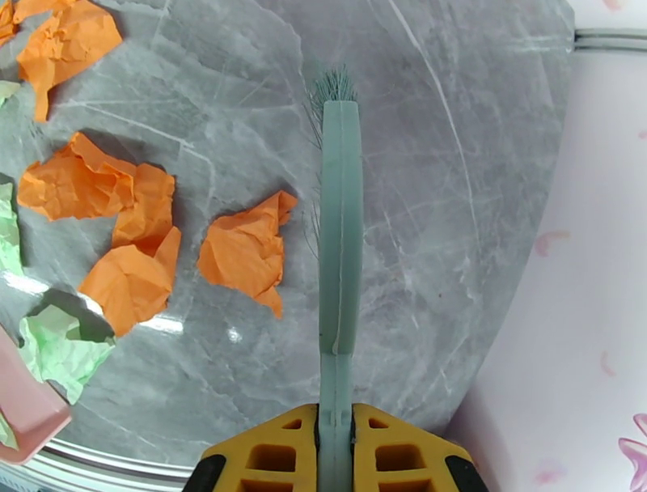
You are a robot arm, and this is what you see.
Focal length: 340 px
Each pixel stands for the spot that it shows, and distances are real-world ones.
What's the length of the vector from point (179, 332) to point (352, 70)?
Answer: 22.7 centimetres
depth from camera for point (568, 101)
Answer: 33.6 centimetres
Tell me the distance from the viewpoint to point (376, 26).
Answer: 21.6 centimetres
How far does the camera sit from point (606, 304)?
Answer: 31.2 centimetres
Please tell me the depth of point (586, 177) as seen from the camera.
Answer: 36.3 centimetres
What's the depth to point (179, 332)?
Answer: 22.6 centimetres
